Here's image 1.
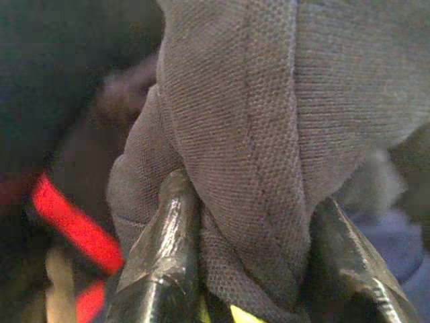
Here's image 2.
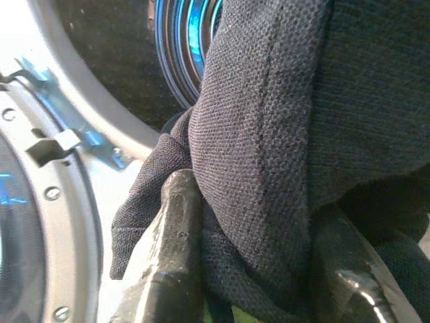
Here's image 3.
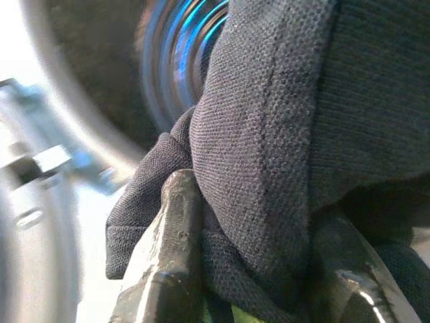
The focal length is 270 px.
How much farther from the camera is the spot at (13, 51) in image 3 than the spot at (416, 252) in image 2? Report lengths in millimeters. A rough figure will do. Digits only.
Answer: 151
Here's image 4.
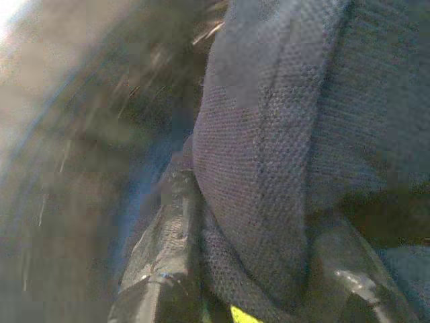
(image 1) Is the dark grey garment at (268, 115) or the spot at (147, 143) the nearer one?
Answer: dark grey garment at (268, 115)
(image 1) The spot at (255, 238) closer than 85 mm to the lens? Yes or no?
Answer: Yes
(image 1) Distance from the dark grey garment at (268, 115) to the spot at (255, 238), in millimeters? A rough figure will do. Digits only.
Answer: 27
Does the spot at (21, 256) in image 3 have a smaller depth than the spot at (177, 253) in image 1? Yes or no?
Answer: No
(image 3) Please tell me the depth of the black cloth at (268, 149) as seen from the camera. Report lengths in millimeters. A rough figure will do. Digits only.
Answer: 55
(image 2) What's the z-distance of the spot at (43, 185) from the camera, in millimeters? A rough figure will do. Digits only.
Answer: 219
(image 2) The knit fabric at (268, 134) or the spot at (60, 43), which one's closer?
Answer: knit fabric at (268, 134)
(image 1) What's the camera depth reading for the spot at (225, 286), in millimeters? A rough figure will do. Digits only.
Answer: 61
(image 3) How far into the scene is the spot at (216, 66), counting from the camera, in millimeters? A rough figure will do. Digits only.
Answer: 67
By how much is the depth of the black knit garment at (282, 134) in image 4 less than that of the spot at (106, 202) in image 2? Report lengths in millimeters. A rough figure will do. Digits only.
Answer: 193
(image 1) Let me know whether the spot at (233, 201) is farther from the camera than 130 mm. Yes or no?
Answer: No
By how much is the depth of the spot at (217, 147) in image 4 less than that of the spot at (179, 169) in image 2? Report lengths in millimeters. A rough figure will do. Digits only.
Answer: 39
